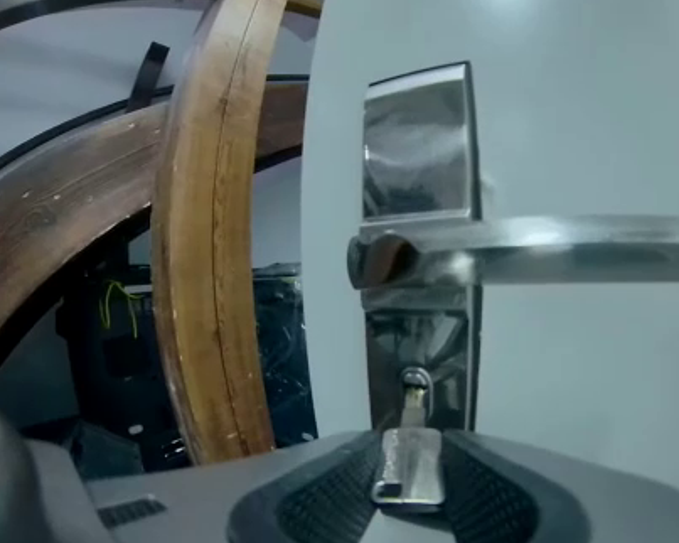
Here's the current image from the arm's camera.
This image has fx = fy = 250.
The camera sees the spot at pixel (592, 425) at a depth of 7.5 cm.
The spot at pixel (423, 167) and the spot at pixel (255, 395) are 49.5 cm apart.
In camera coordinates, the spot at pixel (484, 139) has a depth of 11.4 cm.
From the viewpoint of this photo, the spot at pixel (513, 162) is 10.6 cm away.
Measured from the camera, the spot at pixel (423, 167) is 13.0 cm away.
